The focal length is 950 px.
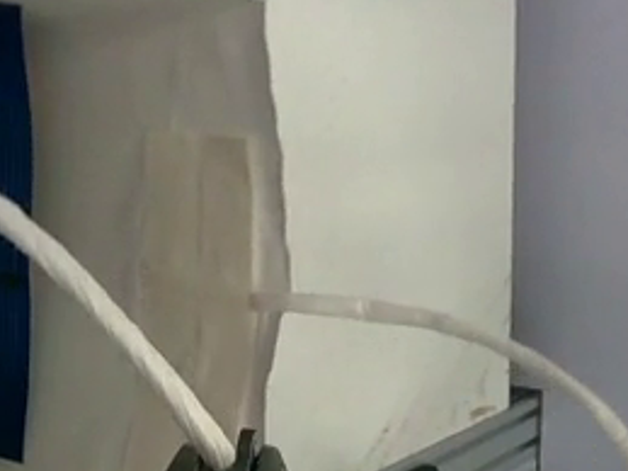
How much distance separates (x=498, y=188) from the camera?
2.835 ft

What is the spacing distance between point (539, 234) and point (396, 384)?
0.831ft

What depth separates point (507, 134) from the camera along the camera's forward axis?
0.870m

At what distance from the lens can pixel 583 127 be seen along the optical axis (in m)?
0.884

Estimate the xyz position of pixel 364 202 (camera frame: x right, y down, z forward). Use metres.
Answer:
(0.037, -0.023, 0.707)

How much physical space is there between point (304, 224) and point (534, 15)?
377 mm

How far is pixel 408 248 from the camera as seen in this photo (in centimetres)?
75.5

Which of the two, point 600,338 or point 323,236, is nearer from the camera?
point 323,236

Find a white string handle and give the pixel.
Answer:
(6,217)

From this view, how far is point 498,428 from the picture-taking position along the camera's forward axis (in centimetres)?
88.4

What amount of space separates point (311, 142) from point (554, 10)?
0.351m

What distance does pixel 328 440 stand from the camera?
689 mm

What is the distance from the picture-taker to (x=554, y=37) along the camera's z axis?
0.894 m

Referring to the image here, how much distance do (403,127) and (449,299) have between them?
160mm

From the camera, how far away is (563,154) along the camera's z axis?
89.8 centimetres

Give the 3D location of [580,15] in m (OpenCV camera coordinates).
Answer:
(0.237, -0.193, 0.878)

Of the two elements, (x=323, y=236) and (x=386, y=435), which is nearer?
(x=323, y=236)
